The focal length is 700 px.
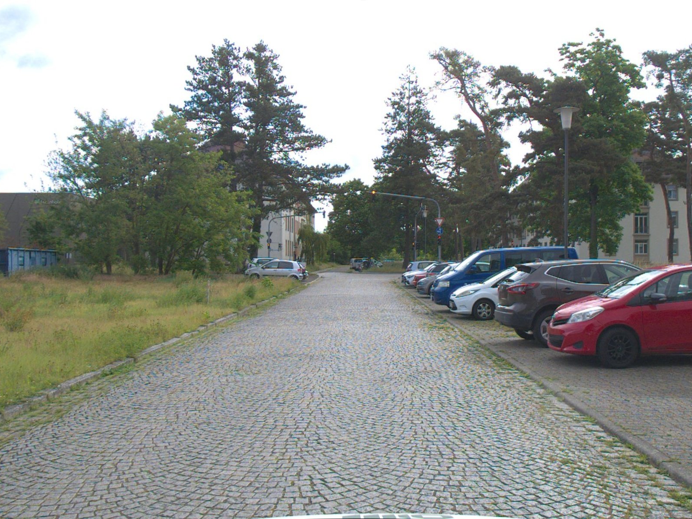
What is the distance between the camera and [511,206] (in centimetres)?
4488

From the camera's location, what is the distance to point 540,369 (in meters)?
10.3

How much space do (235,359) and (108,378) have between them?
6.74 ft

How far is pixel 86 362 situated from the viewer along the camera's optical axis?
10254mm

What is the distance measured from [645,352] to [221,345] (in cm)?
745

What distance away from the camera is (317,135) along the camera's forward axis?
6947 cm

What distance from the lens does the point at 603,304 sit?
34.4ft

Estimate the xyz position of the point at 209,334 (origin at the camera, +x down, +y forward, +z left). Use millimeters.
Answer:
(1613, 15883, 3090)

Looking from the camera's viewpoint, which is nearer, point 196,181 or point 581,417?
point 581,417

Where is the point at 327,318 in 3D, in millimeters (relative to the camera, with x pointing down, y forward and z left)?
(1531, 18873, 492)

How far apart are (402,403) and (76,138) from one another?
39.2 m

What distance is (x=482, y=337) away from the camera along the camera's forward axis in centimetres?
1459

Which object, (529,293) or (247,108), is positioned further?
(247,108)

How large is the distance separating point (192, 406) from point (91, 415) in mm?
1034

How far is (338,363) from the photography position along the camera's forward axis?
10.7 meters

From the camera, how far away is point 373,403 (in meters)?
7.64

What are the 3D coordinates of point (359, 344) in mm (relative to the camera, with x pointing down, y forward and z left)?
(1509, 12979, -255)

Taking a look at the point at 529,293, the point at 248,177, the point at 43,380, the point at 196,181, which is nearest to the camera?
the point at 43,380

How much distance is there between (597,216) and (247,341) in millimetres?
46769

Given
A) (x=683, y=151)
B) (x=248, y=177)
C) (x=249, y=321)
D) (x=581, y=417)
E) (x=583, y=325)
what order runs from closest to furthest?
(x=581, y=417) → (x=583, y=325) → (x=249, y=321) → (x=248, y=177) → (x=683, y=151)

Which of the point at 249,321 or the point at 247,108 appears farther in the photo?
the point at 247,108

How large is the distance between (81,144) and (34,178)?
3325 mm

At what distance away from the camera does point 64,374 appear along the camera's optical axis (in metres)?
9.30
